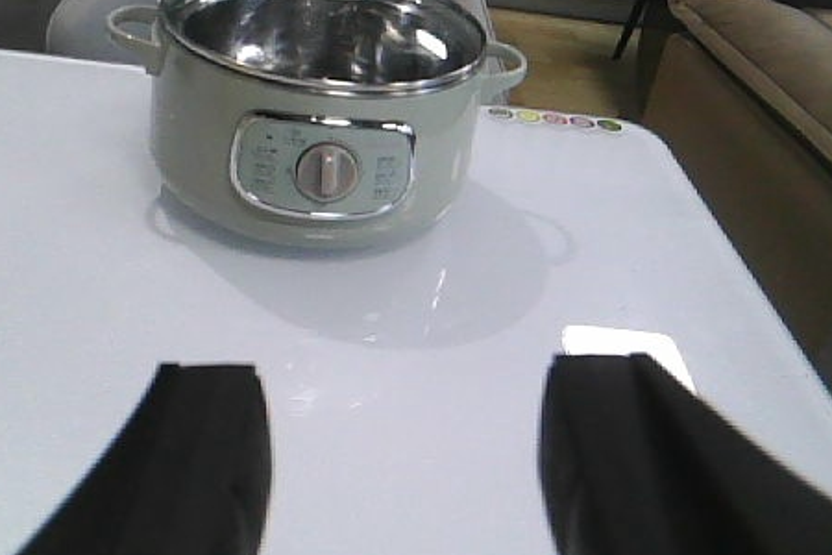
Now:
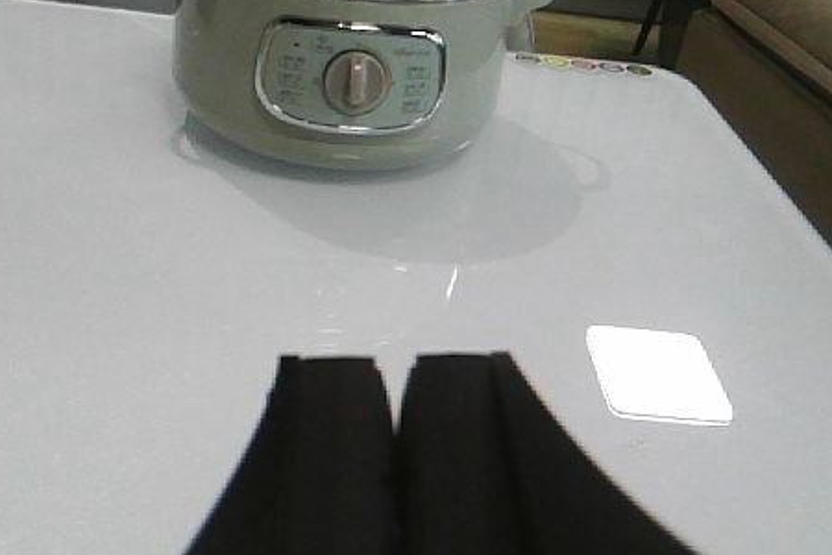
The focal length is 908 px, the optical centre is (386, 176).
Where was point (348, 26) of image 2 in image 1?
[320, 121]
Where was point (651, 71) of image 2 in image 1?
[621, 126]
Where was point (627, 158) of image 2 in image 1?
[594, 227]
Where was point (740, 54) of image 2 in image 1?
[714, 82]
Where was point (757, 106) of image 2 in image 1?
[729, 135]
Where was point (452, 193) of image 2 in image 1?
[421, 270]
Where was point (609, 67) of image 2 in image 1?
[580, 122]
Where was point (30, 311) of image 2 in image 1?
[5, 414]
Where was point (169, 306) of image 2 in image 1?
hidden
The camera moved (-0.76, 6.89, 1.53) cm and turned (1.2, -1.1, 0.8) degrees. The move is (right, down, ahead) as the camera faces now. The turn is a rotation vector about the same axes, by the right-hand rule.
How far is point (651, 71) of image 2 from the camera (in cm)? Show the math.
Match in image 1: (621, 126)
Lens distortion: small
Corrected for the turn = (621, 126) rotated by (-1.2, 1.1, -0.8) degrees = (639, 141)
Shift in y = 141 - 71 = 70 px
Pixels from centre = 141 - 176 = -35 px
Depth = (focal length × move down - pixels from centre × move ahead) / shift = (908 × 6.89 - (-35) × 1.53) / 70 = (6256.12 - (-53.55)) / 70 = 6309.67 / 70 = 90.1 cm
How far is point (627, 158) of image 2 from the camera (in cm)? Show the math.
Match in image 1: (594, 227)
Lens distortion: small
Corrected for the turn = (594, 227) rotated by (-1.2, 1.1, -0.8) degrees = (614, 243)
Shift in y = 243 - 158 = 85 px
Pixels from centre = 243 - 176 = 67 px
Depth = (focal length × move down - pixels from centre × move ahead) / shift = (908 × 6.89 - 67 × 1.53) / 85 = (6256.12 - 102.51) / 85 = 6153.61 / 85 = 72.4 cm
